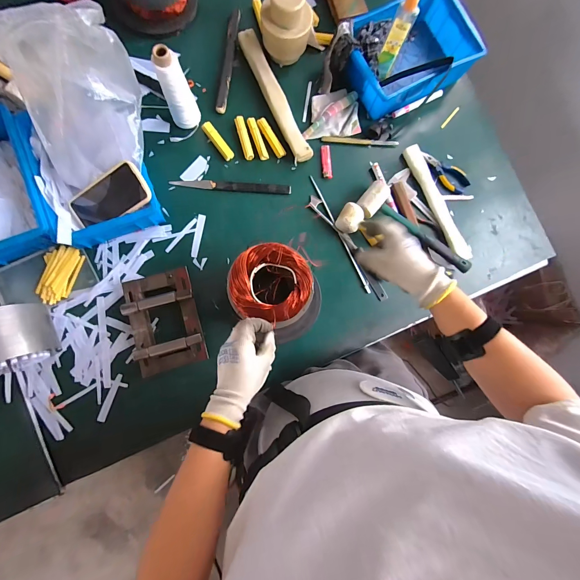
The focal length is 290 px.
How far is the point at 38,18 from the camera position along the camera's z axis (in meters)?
0.411

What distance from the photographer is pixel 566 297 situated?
1.075 m

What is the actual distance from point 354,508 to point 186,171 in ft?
2.265

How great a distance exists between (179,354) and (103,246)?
290 millimetres

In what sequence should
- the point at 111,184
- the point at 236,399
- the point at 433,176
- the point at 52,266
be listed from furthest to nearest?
the point at 433,176
the point at 52,266
the point at 111,184
the point at 236,399

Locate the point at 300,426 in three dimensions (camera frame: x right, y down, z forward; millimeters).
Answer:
(14, 170, 364)

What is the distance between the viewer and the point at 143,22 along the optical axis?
0.709 metres

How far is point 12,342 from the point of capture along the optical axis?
503 mm

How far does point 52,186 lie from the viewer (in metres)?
0.590

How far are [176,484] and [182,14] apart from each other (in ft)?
3.318

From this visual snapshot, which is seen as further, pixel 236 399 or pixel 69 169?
pixel 69 169

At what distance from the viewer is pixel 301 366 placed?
61.8 centimetres

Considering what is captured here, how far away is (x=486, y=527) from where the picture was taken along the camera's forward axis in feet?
0.574

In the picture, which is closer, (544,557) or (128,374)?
(544,557)

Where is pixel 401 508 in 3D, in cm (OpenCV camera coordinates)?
(7.6, 14.9, 19.8)

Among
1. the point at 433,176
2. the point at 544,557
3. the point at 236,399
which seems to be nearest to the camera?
the point at 544,557

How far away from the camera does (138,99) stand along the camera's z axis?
569 millimetres

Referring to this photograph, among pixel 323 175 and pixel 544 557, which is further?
pixel 323 175

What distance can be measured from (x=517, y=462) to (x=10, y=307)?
2.388 feet

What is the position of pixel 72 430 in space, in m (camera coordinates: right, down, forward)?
(-0.444, 0.287, 0.592)

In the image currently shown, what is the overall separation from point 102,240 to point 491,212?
0.915 meters

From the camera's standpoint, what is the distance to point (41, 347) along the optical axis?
0.543 metres

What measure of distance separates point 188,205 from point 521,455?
26.84 inches
